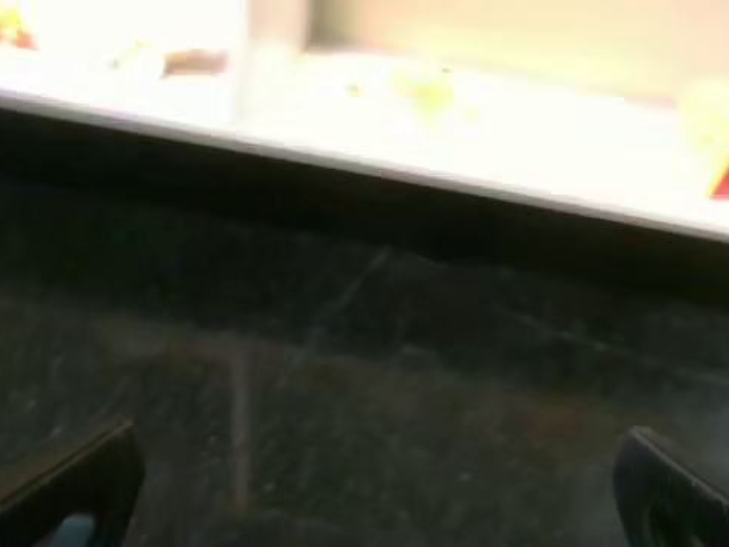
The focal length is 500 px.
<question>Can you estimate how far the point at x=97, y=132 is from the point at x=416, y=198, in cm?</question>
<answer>25.8</answer>
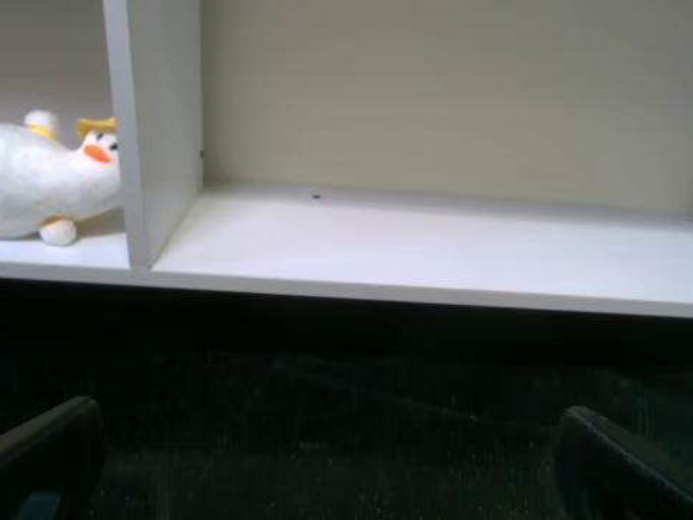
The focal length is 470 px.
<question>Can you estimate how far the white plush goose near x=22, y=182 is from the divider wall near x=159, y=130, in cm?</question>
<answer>9.4</answer>
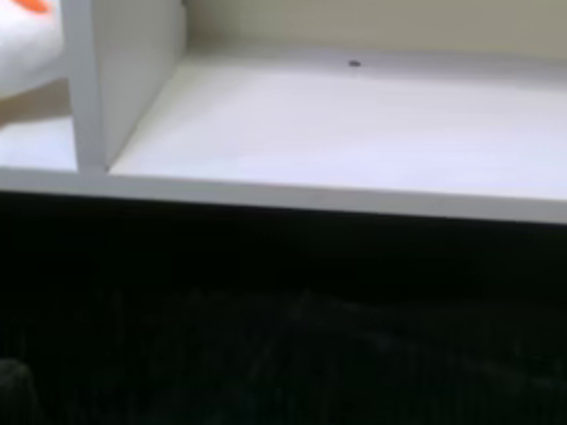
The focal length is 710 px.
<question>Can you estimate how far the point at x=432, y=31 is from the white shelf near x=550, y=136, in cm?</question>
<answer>13.7</answer>
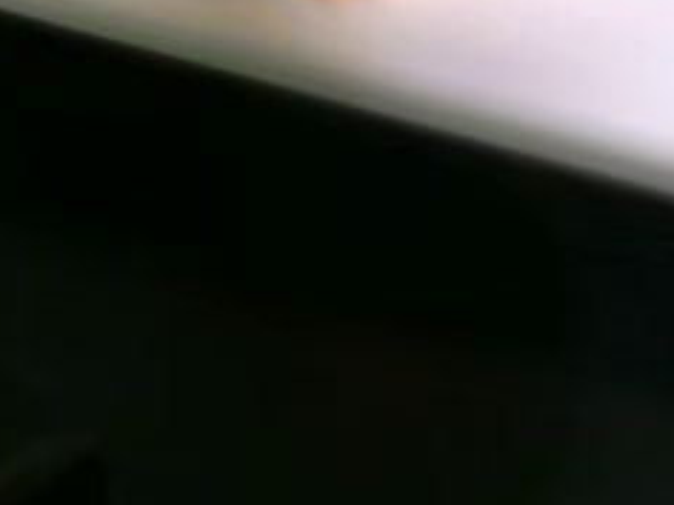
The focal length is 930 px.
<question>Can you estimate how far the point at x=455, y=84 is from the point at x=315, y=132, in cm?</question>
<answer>11.0</answer>
